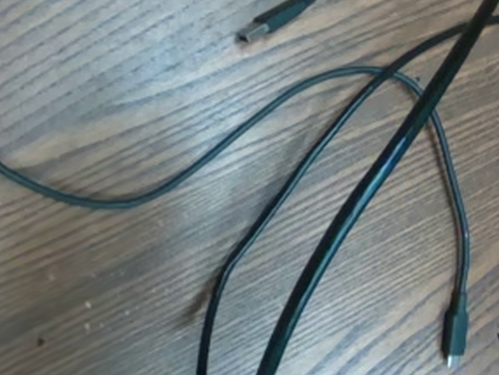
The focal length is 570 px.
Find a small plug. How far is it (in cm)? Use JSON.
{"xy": [456, 323], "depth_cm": 31.0}
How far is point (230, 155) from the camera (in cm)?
29.5
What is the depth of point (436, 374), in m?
0.31
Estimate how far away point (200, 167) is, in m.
0.29
